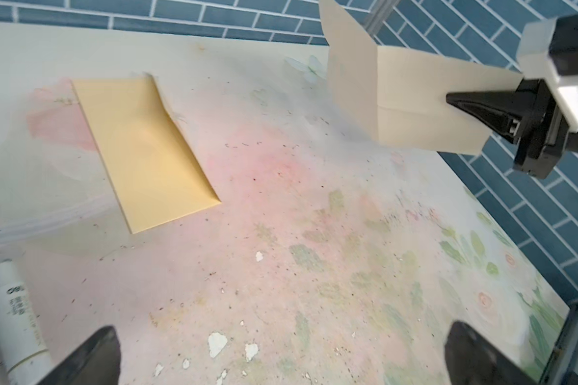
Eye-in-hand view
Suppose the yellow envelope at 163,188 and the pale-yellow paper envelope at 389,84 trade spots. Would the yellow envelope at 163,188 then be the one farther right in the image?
yes
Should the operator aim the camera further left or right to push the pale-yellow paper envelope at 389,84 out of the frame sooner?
left
